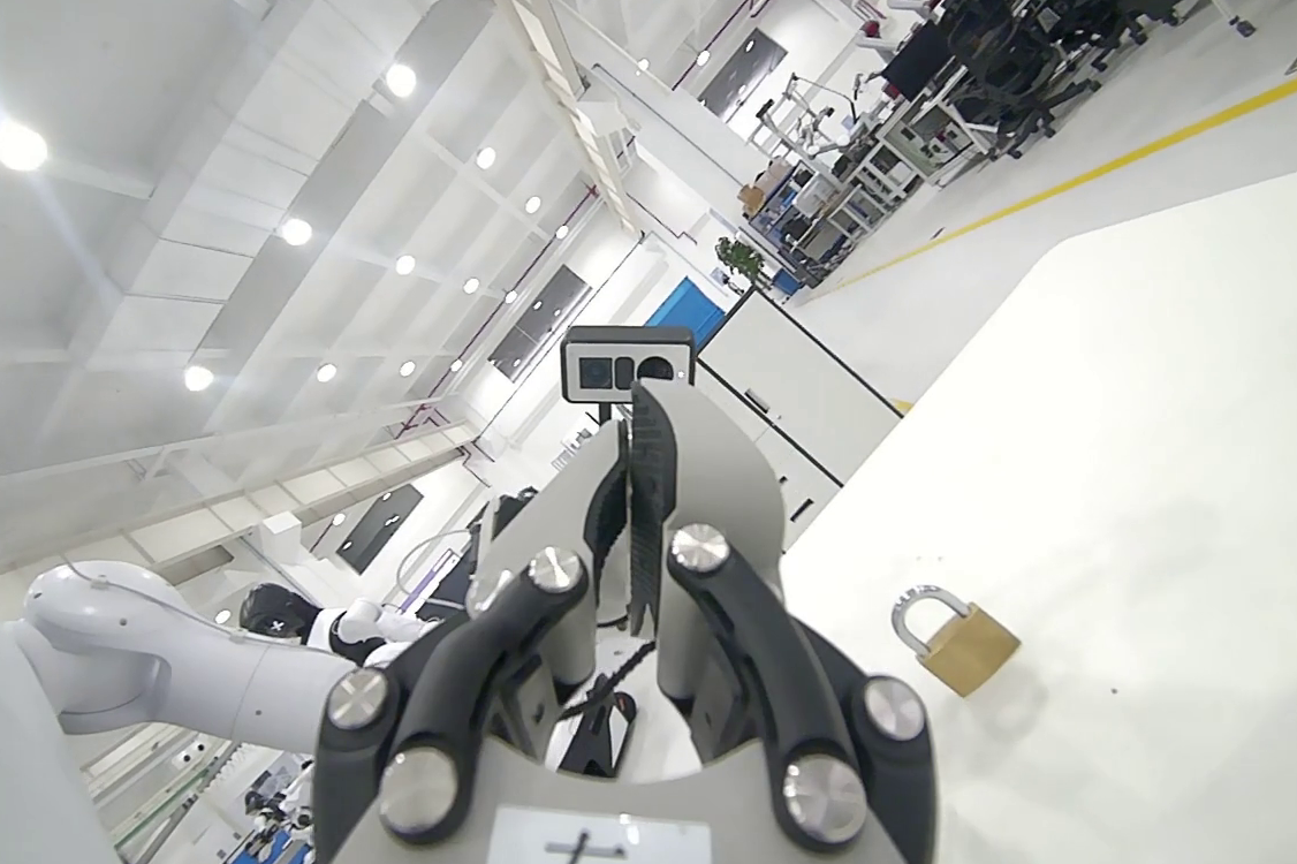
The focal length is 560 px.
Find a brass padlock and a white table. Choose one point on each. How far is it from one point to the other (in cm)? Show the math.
Brass padlock: pixel (964, 643), depth ≈ 28.6 cm
White table: pixel (1128, 394), depth ≈ 32.8 cm
Difference in the image plane ≈ 19.0 cm
Depth difference = 32.8 - 28.6 = 4.2 cm
Total distance = √(difference in the image plane² + depth difference²) = √(19.0² + 4.2²) = 19.5 cm
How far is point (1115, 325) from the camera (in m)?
0.381
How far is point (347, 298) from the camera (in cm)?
521.9
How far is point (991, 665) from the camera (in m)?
0.282
